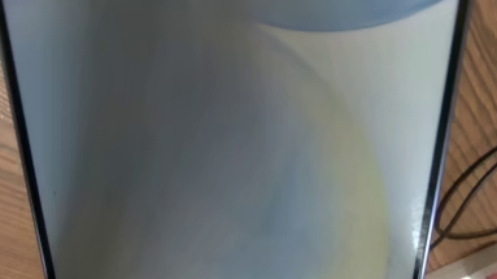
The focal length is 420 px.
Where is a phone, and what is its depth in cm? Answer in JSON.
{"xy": [231, 82], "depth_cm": 6.8}
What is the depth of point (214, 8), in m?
0.063
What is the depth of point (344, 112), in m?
0.070
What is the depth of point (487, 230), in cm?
47.2
